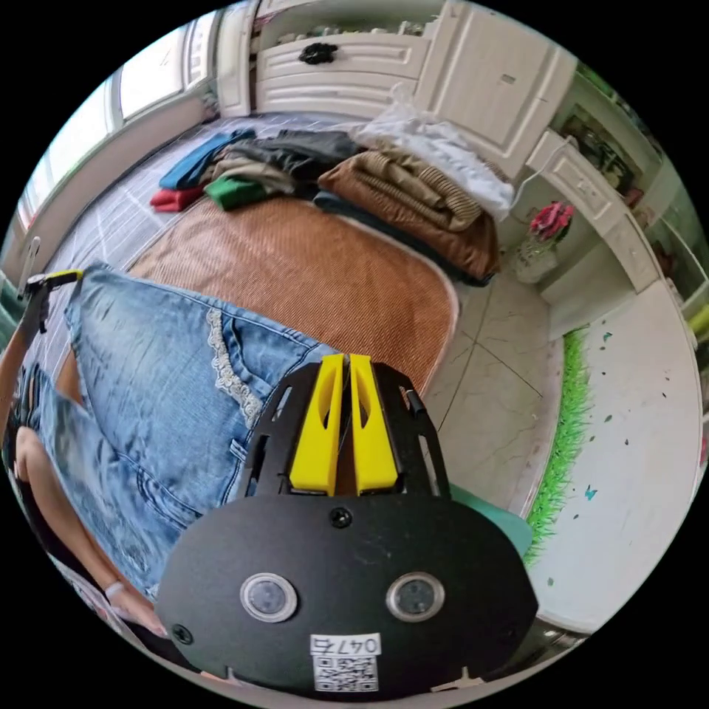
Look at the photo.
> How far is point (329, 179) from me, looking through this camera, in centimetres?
The depth is 25.3 centimetres.
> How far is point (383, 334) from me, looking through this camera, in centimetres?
The depth is 26.9 centimetres.
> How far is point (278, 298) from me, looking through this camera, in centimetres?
The depth is 26.7 centimetres.
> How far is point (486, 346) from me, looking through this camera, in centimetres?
The depth is 85.1 centimetres.
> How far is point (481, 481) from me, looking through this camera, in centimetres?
The depth is 65.5 centimetres.
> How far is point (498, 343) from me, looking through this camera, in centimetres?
The depth is 86.8 centimetres.
